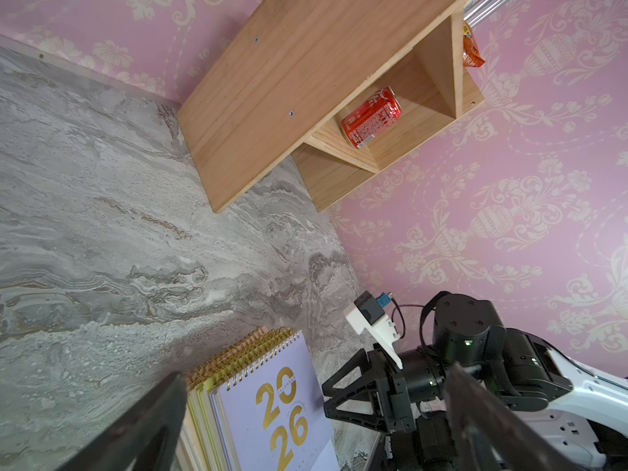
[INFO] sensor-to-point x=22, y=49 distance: 33.5 cm
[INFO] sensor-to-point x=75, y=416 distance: 23.2 cm
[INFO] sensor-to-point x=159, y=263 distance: 34.8 cm
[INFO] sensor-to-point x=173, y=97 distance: 51.0 cm
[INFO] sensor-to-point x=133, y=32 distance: 39.5 cm
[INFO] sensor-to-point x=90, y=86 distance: 38.3 cm
